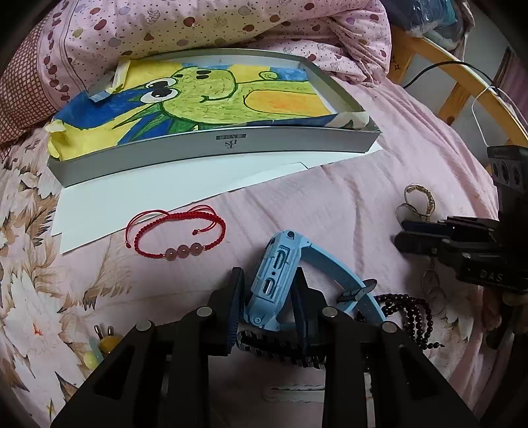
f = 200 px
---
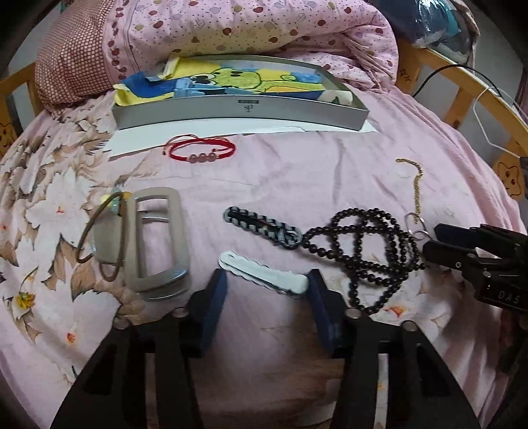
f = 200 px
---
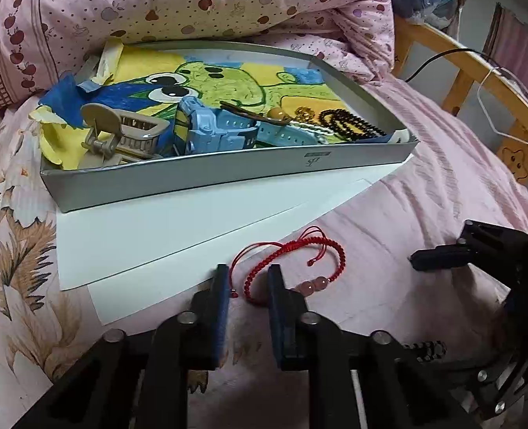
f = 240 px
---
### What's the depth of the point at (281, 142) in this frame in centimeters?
roughly 18.8 cm

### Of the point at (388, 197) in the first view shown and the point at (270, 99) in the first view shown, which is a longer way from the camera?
the point at (270, 99) in the first view shown

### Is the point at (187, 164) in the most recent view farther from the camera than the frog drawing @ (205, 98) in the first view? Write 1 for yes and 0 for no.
0

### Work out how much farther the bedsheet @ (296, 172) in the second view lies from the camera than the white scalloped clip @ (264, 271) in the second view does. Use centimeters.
roughly 5.6 cm

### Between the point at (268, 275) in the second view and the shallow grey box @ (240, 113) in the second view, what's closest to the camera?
the point at (268, 275) in the second view

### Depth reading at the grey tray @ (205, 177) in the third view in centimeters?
roughly 14.4 cm

